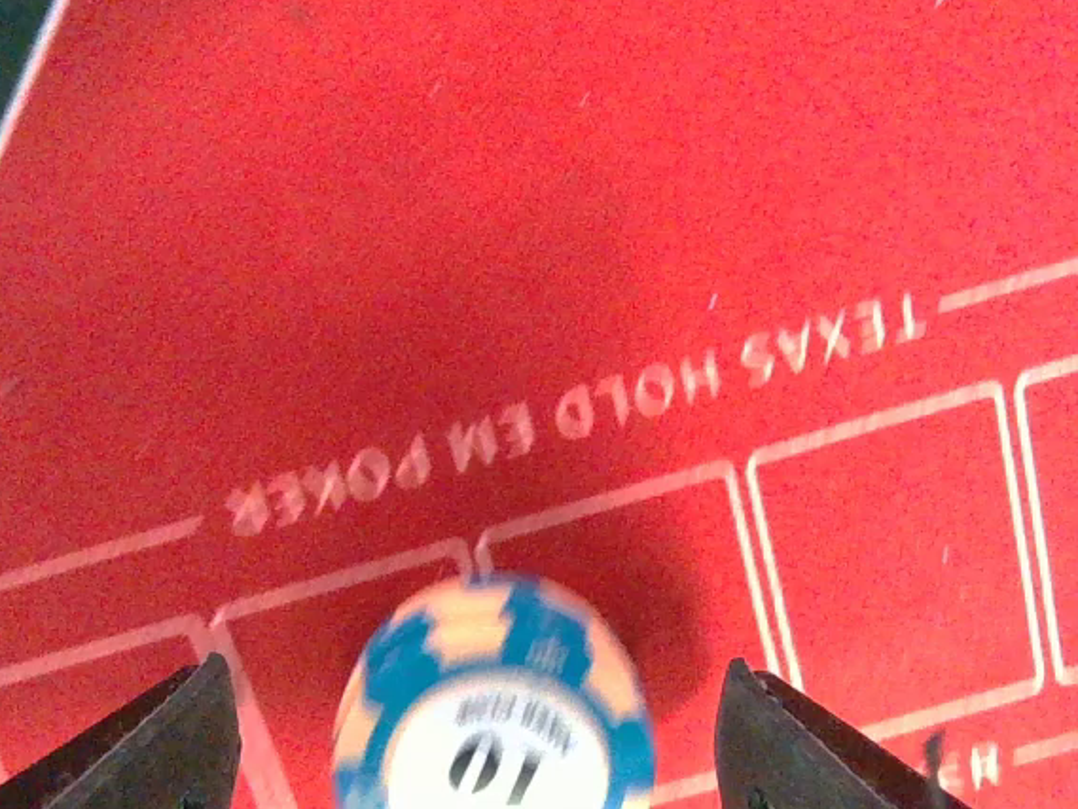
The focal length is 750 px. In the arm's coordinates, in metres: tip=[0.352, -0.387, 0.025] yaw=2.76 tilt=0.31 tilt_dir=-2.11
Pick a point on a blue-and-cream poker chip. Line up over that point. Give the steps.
Blue-and-cream poker chip: pixel (495, 737)
Going straight down, the gripper lands at: (478, 706)
Offset right in the picture ≈ 0.002 m
Offset up in the picture ≈ 0.000 m
Picture right, in the arm's axes = (cos(yaw), sin(yaw)) = (cos(2.76), sin(2.76)) = (-0.928, 0.372)
Picture up, in the arm's axes = (-sin(yaw), cos(yaw)) = (-0.372, -0.928)
Move = offset right × picture right + offset up × picture up = 0.002 × (-0.928, 0.372) + 0.000 × (-0.372, -0.928) = (-0.002, 0.001) m
Target = tip + move = (0.352, -0.387) + (-0.002, 0.001) = (0.350, -0.386) m
Length of the move = √((-0.002)² + 0.001²) = 0.002 m
Lined up before the move (within 0.02 m)? 0.002 < 0.02, so yes
